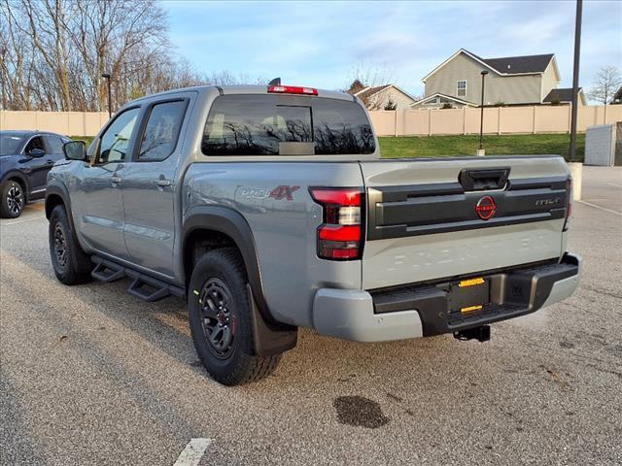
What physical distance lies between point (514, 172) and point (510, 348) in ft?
5.34

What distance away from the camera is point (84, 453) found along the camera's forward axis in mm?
2850

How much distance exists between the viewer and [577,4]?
14219 millimetres

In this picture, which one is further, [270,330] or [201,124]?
[201,124]

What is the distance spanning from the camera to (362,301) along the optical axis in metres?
2.78

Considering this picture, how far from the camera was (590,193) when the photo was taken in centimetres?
1689

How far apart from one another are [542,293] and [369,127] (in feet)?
7.50

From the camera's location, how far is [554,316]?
16.7ft

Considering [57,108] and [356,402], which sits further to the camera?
[57,108]

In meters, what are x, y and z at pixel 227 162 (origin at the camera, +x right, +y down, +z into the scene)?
(-0.54, -0.46, 3.66)

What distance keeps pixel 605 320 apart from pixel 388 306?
306 cm

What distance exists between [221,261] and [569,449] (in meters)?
2.19

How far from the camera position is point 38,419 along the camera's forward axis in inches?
126

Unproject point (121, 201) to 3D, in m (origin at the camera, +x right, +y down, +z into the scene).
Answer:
(-1.62, -0.27, 4.80)

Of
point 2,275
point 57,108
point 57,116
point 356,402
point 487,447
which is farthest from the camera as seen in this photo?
point 57,108

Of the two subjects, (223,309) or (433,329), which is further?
(223,309)

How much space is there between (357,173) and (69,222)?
4.28m

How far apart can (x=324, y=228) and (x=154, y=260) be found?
2.11 meters

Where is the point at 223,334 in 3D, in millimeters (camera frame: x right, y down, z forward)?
(-566, 653, 3613)

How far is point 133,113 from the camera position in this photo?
4.98 metres

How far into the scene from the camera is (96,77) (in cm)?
4941

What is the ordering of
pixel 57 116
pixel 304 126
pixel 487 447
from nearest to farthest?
1. pixel 487 447
2. pixel 304 126
3. pixel 57 116

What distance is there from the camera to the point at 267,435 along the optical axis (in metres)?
3.03
